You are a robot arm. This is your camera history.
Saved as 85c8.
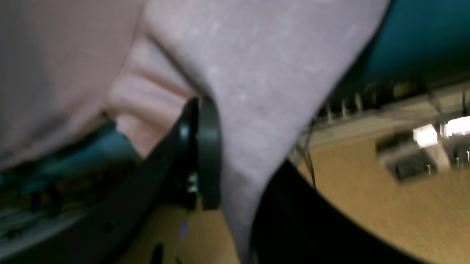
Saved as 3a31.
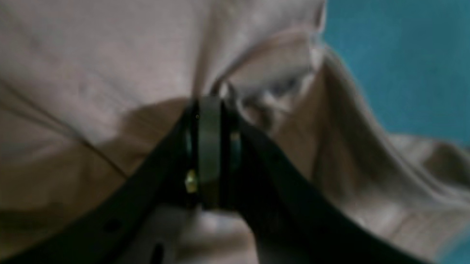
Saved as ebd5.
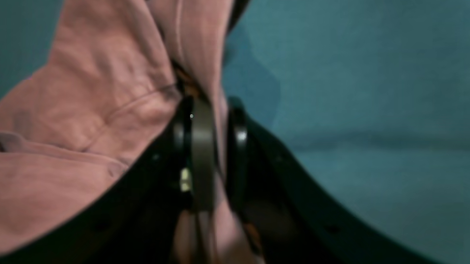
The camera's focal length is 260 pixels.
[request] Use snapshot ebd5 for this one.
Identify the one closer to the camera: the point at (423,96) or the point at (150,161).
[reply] the point at (150,161)
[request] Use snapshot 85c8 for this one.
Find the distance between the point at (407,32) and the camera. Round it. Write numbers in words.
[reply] ten centimetres
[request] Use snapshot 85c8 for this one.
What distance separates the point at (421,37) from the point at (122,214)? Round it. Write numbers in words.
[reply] eleven centimetres
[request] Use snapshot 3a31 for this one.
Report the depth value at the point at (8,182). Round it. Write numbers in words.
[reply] twelve centimetres
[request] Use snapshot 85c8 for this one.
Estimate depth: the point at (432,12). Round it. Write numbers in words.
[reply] nine centimetres
